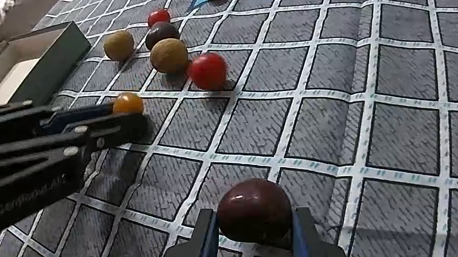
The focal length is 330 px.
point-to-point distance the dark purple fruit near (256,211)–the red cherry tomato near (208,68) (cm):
10
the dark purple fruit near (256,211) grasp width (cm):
3
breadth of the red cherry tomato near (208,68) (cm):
2
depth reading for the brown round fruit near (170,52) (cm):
21
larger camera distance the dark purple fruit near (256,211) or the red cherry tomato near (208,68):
red cherry tomato
